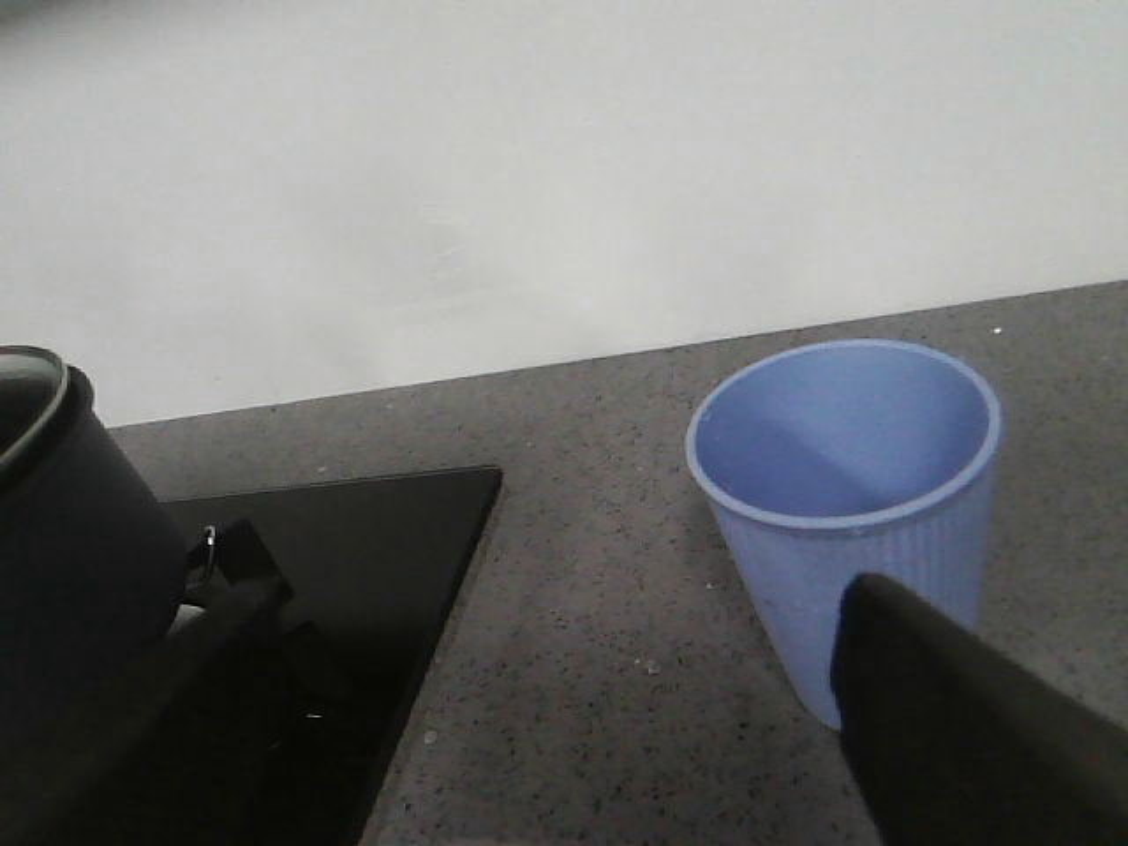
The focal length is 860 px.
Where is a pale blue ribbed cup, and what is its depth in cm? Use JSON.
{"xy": [839, 457], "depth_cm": 28.5}
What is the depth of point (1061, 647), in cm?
28.2
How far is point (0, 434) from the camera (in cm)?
29.3
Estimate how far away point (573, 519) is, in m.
0.410
